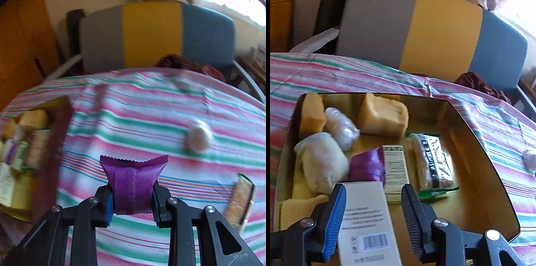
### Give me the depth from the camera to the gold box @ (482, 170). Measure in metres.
0.260 meters

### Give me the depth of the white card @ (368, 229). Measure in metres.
0.139 meters

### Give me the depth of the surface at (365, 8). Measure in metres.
0.789 meters

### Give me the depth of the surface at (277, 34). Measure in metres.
0.844 meters

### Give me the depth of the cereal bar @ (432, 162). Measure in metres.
0.244 meters

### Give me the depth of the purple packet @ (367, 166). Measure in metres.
0.202 meters

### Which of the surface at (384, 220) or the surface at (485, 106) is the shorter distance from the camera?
the surface at (384, 220)

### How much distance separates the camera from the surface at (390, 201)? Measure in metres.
0.210 meters

